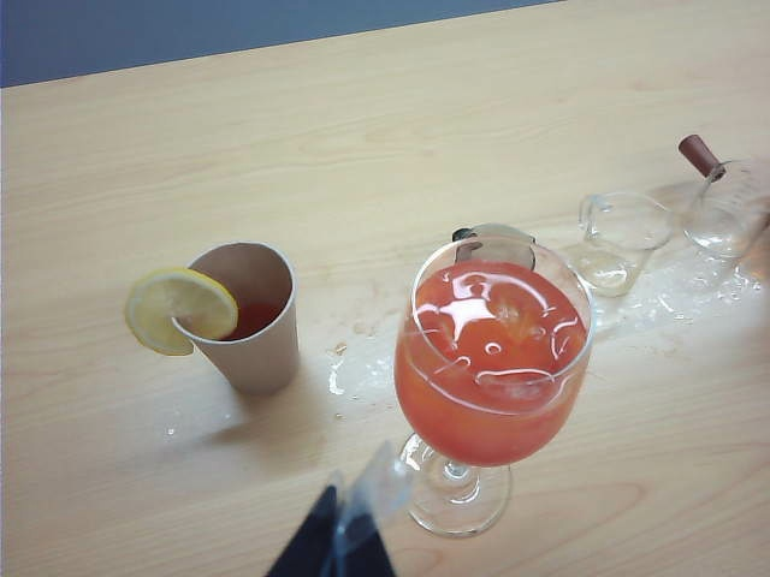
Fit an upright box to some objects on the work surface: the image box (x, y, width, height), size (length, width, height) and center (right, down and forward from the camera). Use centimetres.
wine glass: [395, 232, 199, 304], [7.9, 6.9, 19.1], [4.4, 6.5, 27.9] cm

